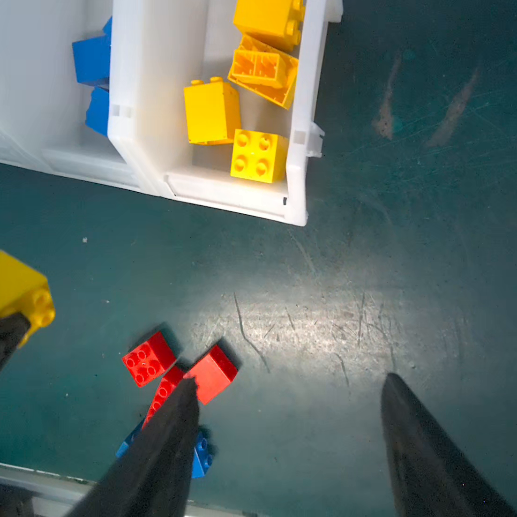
<question>Scanning this photo from bottom to top, which of the blue brick at (x=98, y=111) or the red lego at (x=147, y=361) do you reach last?</question>
<answer>the blue brick</answer>
<question>Pushing the red lego at (x=147, y=361) from its right side in the image, would it travel toward the middle or the edge of the photo?</question>
<answer>the edge</answer>
<question>Scanning sideways across the image, starting from which edge, left or right, would the blue brick at (x=98, y=111) turn up later?</question>
<answer>right</answer>
<question>To grab the blue brick at (x=98, y=111), should the operator jog the gripper to the right or left, as seen in the camera image?</question>
<answer>left</answer>
<question>Would rotating the camera to the left push the red lego at (x=147, y=361) further from the centre of view?</question>
<answer>no</answer>
